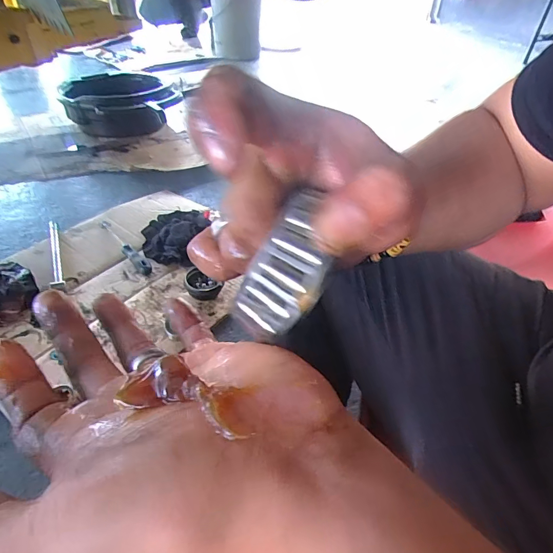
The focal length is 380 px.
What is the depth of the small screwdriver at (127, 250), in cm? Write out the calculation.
Edges: (101, 224), (151, 274)
Physical size across the view ≈ 15.1 cm
Size in the image = √((151 − 101)² + (274 − 224)²) = 71 px
Distance from the camera = focal length × physical size ÷ size in the image = 380 × 15.1 ÷ 71 = 80.8 cm
